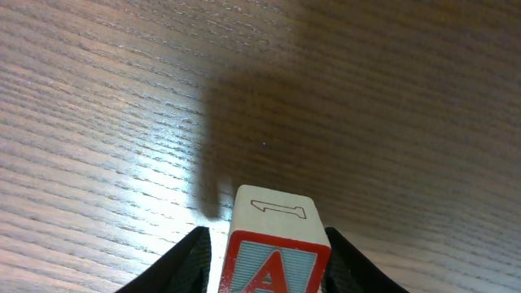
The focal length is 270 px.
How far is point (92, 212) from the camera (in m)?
0.105
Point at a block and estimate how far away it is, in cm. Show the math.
Pixel: (279, 247)
Endpoints: (229, 238), (329, 256)
Size in the image = √((329 - 229)² + (256 - 238)²) = 102 px
Physical size ≈ 2.9 cm
Distance = focal length × physical size / size in the image = 270 × 2.9 / 102 = 7.7 cm
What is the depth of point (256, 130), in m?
0.097
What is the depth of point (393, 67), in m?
0.092
